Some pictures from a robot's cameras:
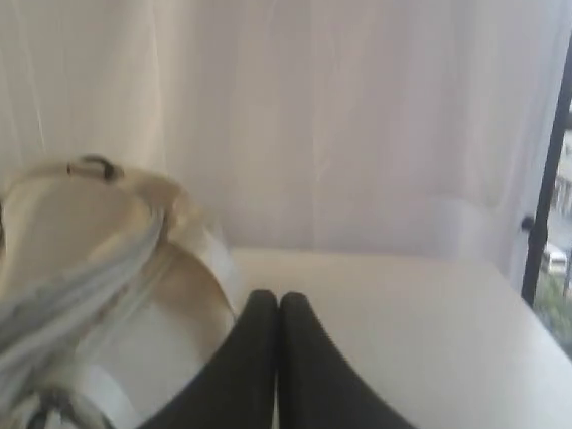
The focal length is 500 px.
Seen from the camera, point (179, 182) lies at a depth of 0.808 m.
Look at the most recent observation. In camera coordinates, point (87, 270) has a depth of 0.313 m.
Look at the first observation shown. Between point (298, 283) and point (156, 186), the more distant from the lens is point (298, 283).
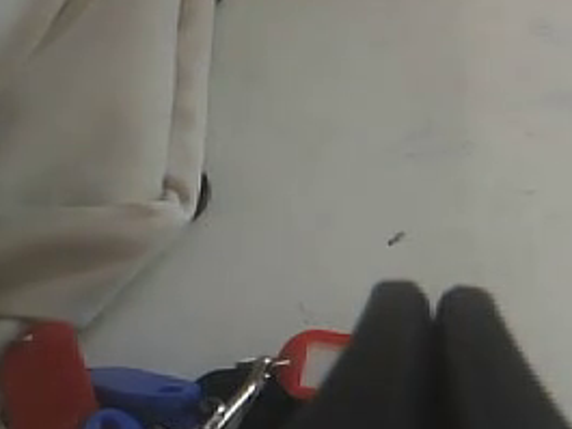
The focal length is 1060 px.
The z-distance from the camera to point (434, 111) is 0.404 m.
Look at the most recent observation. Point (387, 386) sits 0.094 m from the camera.
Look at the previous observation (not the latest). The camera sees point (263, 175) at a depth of 0.794 m.
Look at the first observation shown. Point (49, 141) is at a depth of 0.840 m.
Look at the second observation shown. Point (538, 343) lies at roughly 0.318 m from the camera.
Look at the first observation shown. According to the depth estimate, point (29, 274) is 0.432 m from the camera.
